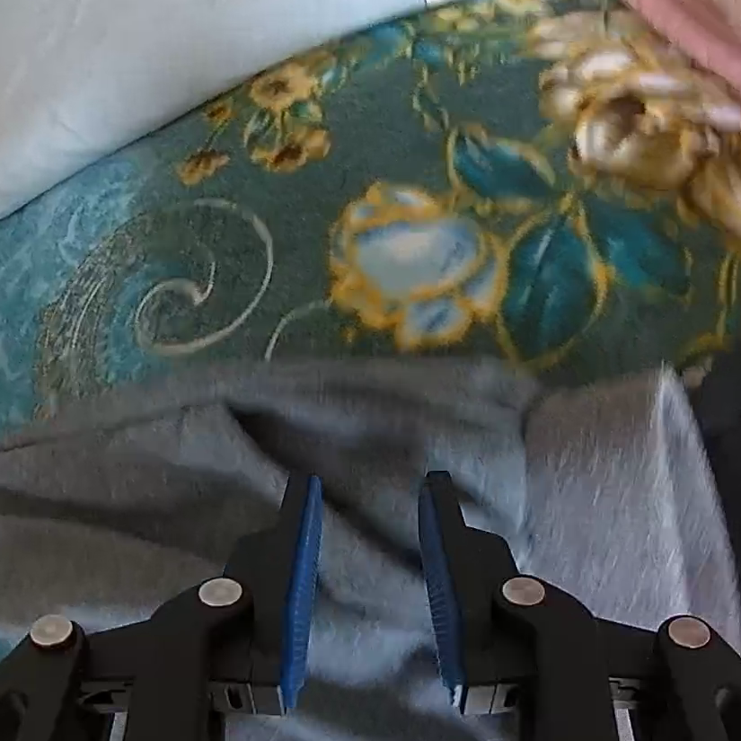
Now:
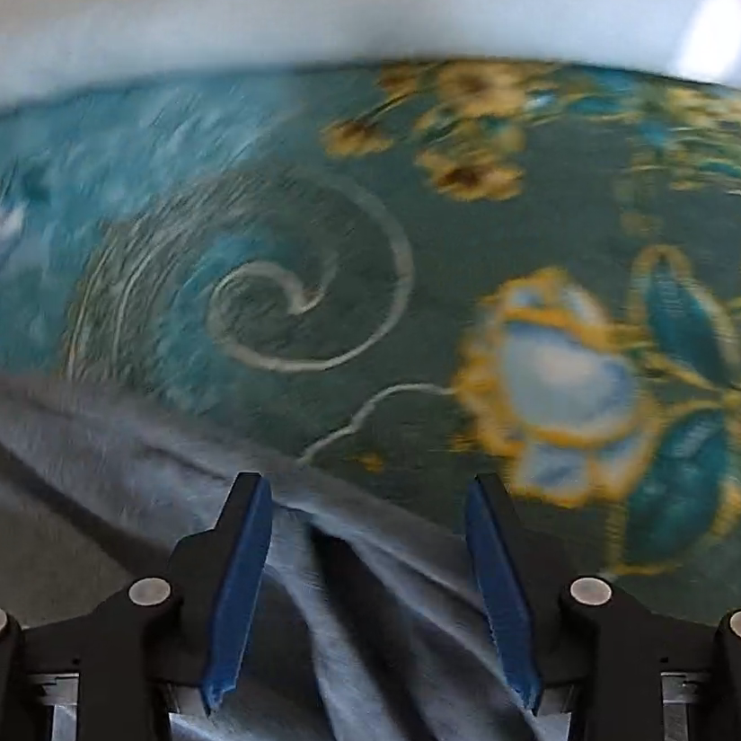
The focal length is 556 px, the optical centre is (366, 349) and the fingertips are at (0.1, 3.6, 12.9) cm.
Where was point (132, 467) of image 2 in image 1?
[107, 449]
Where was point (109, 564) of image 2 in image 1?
[120, 540]
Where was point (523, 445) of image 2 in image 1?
[401, 312]
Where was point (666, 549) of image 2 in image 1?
[555, 335]
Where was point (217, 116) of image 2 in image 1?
[97, 197]
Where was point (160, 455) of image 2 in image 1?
[121, 428]
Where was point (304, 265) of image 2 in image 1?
[192, 269]
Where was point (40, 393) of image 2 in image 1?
[26, 436]
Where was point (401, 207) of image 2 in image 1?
[249, 195]
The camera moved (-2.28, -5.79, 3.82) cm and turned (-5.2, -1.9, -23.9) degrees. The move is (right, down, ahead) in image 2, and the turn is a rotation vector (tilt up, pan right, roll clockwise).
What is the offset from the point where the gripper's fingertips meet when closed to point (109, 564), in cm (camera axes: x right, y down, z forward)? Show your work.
Same point in image 1: (120, 540)
Lens distortion: too large to triangulate
Depth ≈ 15.0 cm
Right of the camera ≈ -8.0 cm
Down from the camera ≈ 6.7 cm
Offset = (right, down, depth) - fingertips = (-8.0, 6.7, 15.0) - (0.1, 3.6, 12.9) = (-8.1, 3.1, 2.1) cm
Between the fingers? no
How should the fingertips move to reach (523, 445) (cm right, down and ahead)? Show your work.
Same point in image 1: (401, 312)
Lens distortion: small
Without the rotation = (401, 312) rotated by (5.2, 1.9, 23.9) degrees = (442, 284)
Shift in y = 284 - 445 = -161 px
Pixels from centre = 284 - 349 = -65 px
Depth = (focal length · move down - pixels from centre · move ahead) / shift = (556 · (-5.79) - (-65) · 3.82) / (-161) = (-3219.24 - (-248.3)) / (-161) = -2970.94 / (-161) = 18.5 cm
Right of the camera ≈ 5.4 cm
Down from the camera ≈ 3.3 cm
Offset = (right, down, depth) - fingertips = (5.4, 3.3, 18.5) - (0.1, 3.6, 12.9) = (5.3, -0.3, 5.6) cm
Between the fingers? no
